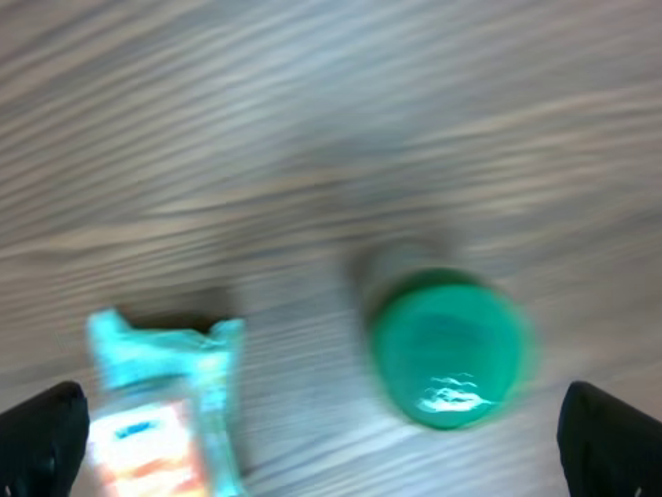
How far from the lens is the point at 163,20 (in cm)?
22.6

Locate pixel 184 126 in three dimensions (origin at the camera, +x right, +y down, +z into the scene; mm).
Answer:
(-79, -66, 238)

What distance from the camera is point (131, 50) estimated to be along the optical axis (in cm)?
22.8

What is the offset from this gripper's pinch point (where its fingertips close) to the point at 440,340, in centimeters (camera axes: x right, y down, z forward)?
(4.9, 0.3, 8.8)

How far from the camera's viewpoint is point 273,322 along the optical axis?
265 mm

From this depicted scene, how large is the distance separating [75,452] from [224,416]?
195mm

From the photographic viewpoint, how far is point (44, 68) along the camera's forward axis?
22.8 centimetres

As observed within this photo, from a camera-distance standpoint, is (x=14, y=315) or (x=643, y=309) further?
(x=643, y=309)

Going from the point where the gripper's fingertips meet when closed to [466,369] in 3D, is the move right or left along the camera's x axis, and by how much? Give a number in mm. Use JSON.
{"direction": "right", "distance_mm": 60}

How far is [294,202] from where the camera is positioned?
250mm

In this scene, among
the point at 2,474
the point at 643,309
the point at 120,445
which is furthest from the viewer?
the point at 643,309

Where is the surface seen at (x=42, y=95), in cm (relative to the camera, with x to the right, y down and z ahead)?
(-15.3, -8.1, 23.0)

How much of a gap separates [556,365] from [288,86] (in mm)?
231

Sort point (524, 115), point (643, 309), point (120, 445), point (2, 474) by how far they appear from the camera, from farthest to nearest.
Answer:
point (643, 309), point (524, 115), point (120, 445), point (2, 474)

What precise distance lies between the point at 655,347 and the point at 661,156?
11.7 centimetres

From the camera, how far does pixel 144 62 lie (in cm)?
23.0

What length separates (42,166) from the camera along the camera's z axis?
238 mm

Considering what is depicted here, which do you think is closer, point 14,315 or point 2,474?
point 2,474

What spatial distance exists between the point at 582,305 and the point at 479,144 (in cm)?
11.8

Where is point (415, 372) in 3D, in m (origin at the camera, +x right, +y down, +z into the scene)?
(0.034, 0.050, 0.183)

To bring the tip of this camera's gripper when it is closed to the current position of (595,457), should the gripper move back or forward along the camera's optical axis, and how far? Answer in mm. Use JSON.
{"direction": "back", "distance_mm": 17}

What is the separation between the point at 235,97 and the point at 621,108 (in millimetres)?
210

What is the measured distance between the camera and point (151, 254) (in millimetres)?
252

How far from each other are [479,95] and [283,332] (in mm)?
172

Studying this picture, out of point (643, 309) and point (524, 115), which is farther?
point (643, 309)

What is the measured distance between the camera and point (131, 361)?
23.5 centimetres

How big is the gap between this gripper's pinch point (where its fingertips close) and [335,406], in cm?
19.5
